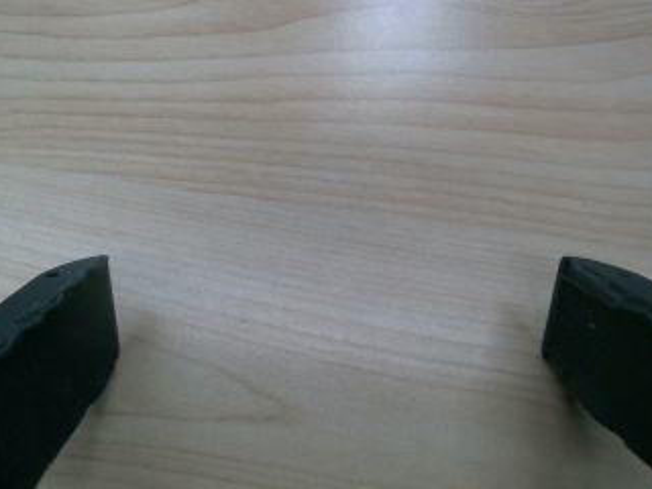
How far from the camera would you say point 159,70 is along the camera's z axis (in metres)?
0.13

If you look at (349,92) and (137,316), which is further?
(349,92)

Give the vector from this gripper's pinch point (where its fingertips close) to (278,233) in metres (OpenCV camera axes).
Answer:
(-0.012, -0.009, -0.003)

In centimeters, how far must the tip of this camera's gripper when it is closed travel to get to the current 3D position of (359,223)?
1.4

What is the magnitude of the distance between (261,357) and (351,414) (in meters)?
0.02

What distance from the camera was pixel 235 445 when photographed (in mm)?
88

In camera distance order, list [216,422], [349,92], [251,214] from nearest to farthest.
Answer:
[216,422], [251,214], [349,92]

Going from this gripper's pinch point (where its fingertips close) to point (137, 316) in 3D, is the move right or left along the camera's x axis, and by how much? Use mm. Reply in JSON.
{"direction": "left", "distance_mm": 43}

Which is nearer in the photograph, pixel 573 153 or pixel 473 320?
pixel 473 320

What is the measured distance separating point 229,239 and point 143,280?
0.074 feet

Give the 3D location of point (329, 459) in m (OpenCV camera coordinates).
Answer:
(0.000, 0.043, 0.088)

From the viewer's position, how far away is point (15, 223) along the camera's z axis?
0.11 metres

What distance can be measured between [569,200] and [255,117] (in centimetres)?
8.7

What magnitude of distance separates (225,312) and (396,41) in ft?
0.34

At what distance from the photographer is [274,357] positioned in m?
0.10

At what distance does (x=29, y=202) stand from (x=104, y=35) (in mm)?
64

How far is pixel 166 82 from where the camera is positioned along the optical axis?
0.13 m

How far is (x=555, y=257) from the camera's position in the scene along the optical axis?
0.369 ft

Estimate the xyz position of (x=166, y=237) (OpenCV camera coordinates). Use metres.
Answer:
(-0.040, -0.002, 0.107)

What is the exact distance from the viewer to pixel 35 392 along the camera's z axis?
59 millimetres

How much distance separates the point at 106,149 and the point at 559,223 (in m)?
0.12

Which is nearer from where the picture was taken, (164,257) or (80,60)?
(164,257)

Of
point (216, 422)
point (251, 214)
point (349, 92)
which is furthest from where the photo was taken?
point (349, 92)

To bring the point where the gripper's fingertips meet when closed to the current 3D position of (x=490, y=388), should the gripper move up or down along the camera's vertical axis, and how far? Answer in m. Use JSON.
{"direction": "down", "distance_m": 0.024}

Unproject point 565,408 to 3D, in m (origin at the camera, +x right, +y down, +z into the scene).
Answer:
(0.050, 0.034, 0.096)

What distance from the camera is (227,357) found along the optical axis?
3.77 inches

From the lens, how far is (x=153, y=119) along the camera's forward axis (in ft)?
0.41
